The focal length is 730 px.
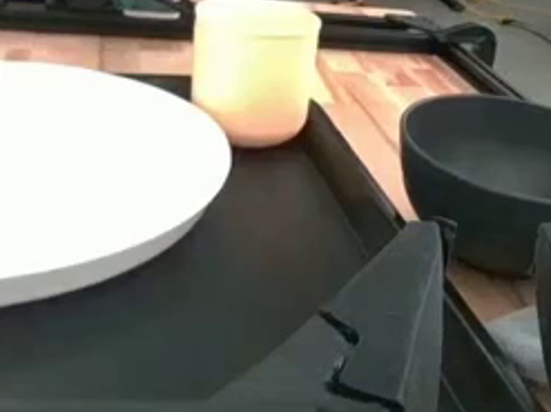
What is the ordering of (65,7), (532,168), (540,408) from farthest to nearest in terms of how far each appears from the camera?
(65,7) > (532,168) > (540,408)

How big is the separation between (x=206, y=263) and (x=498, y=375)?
17.0cm

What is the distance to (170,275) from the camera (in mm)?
404

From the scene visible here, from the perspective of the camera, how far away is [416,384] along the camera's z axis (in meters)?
0.07

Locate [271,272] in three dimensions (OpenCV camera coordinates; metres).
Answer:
(0.000, 0.036, 0.411)

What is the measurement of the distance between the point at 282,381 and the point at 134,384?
0.28 meters

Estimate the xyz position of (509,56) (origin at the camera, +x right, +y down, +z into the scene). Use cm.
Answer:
(127.1, -81.4, 377.2)

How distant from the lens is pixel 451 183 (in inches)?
14.78

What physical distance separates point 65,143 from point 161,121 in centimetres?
6.2

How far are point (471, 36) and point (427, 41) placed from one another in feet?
0.17

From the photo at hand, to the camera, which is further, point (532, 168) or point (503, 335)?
point (532, 168)

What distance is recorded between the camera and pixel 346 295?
81 millimetres

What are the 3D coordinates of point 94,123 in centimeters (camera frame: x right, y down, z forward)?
(-12.1, -5.8, 53.5)

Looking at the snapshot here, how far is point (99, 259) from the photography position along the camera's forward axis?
0.38m

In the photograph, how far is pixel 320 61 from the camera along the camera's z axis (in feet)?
2.44

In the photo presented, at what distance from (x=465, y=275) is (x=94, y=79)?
312 millimetres

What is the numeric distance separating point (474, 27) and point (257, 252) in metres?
0.52

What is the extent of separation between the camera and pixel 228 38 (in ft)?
1.65

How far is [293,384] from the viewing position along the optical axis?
0.209 ft

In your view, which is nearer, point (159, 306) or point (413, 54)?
point (159, 306)

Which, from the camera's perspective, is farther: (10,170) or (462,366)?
(10,170)

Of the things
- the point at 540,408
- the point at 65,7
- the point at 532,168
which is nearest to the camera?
the point at 540,408

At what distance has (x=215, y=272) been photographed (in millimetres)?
409
